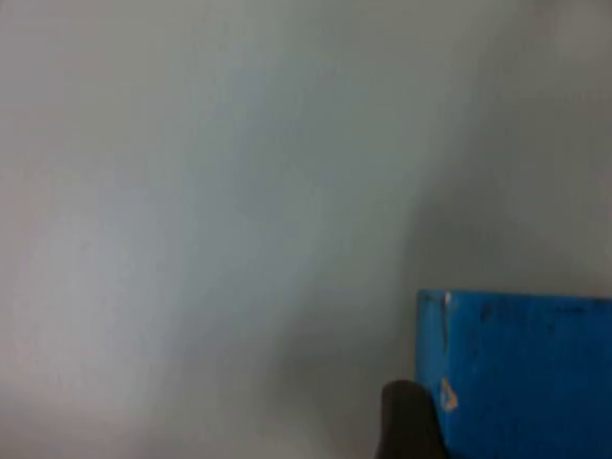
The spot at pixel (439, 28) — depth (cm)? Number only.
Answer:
14.9
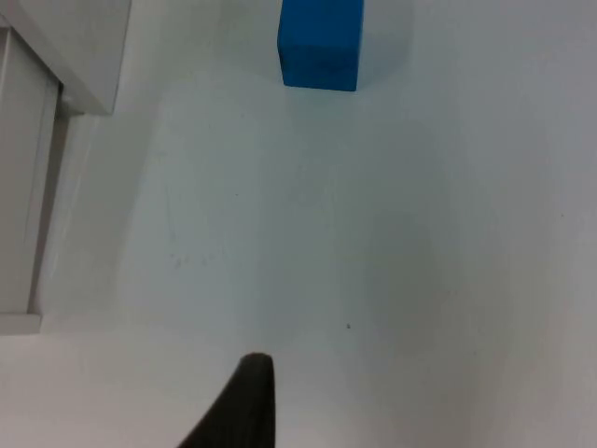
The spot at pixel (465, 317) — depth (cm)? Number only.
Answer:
33.7
